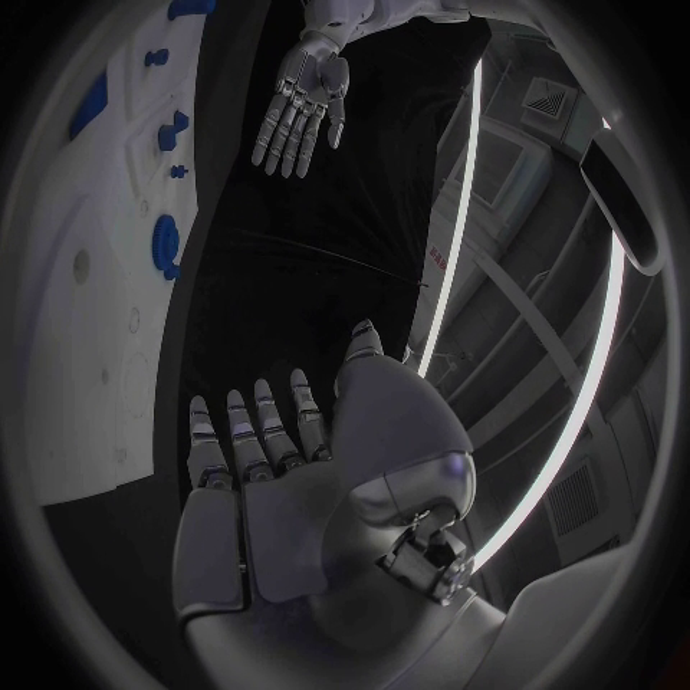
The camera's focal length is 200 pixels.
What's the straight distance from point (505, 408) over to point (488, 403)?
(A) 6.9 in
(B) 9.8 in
B

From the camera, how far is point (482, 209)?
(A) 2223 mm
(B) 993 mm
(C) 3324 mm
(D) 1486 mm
D

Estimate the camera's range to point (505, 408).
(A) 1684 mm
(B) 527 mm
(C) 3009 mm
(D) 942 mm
A

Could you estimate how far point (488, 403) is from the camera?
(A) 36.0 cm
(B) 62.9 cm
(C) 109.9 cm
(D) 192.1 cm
D

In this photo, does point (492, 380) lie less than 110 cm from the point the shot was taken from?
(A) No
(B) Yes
A

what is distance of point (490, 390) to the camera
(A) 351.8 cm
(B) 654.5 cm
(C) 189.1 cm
C

